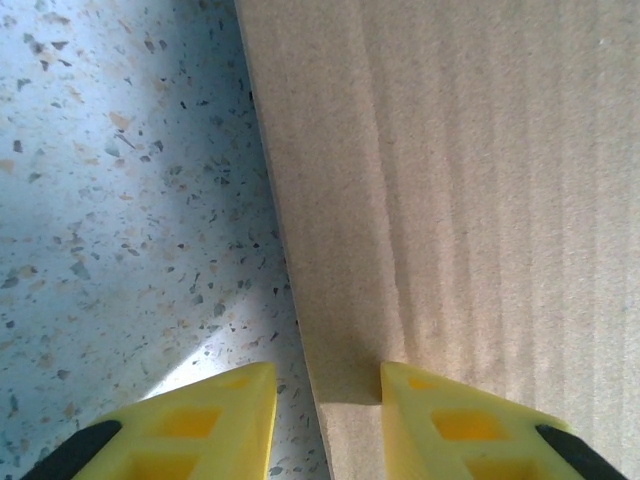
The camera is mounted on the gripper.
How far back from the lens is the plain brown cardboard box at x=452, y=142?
3.9 in.
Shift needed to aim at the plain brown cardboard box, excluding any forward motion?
Right 1.3 in, up 2.0 in.
